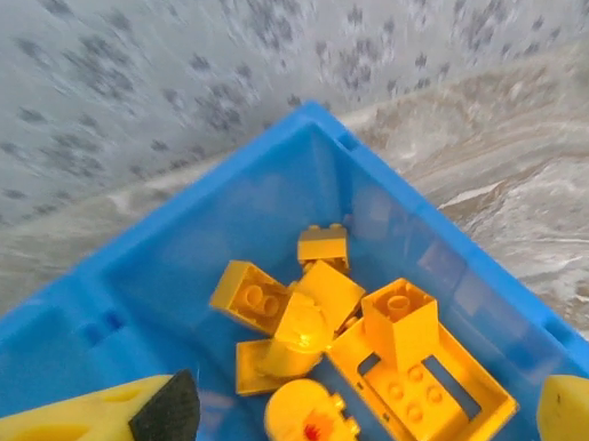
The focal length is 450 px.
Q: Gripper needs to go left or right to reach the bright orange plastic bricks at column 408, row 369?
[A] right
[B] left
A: A
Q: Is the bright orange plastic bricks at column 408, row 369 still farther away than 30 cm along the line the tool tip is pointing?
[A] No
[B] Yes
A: A
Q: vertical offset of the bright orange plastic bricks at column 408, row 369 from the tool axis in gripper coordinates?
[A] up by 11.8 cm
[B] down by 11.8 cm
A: B
